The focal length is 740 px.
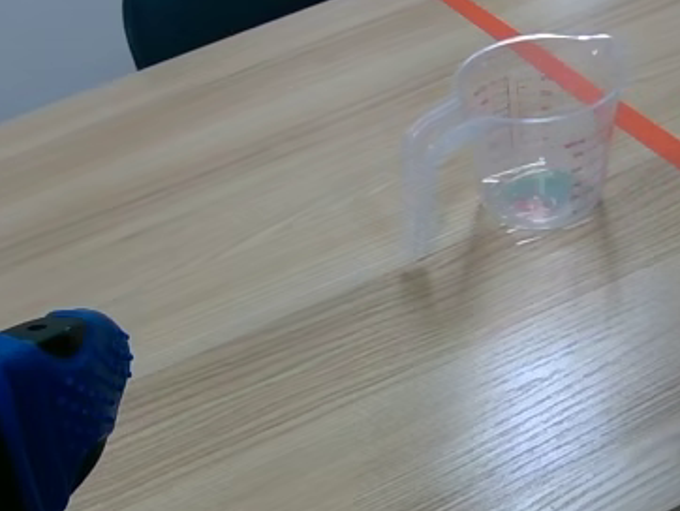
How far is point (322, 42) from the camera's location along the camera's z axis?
679mm

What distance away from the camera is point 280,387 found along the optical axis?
0.388 m

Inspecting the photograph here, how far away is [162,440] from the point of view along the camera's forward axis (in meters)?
0.378

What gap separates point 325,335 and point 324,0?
18.70 inches

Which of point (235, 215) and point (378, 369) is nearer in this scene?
point (378, 369)

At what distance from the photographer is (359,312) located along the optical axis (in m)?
0.418

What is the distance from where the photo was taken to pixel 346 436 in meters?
0.356

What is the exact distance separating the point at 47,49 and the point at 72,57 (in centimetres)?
5.0

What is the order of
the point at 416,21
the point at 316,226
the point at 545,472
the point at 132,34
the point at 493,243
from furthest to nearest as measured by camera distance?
1. the point at 132,34
2. the point at 416,21
3. the point at 316,226
4. the point at 493,243
5. the point at 545,472

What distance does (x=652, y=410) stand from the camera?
0.332 meters

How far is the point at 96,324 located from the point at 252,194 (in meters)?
0.427

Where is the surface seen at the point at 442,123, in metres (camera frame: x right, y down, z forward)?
(0.055, -0.070, 0.400)

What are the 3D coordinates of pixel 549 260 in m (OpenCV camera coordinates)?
(0.119, 0.003, 0.418)

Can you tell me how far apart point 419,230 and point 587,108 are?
113 millimetres

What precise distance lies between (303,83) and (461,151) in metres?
0.179

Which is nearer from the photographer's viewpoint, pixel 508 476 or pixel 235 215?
pixel 508 476

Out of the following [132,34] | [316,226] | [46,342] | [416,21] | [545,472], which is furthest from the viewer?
[132,34]

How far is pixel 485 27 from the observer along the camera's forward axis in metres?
0.640

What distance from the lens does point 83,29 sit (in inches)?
42.07

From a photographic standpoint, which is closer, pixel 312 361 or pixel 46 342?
pixel 46 342

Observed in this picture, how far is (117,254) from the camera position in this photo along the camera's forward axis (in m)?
0.506

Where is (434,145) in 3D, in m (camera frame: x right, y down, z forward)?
(0.051, -0.058, 0.400)

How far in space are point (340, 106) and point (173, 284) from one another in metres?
0.210
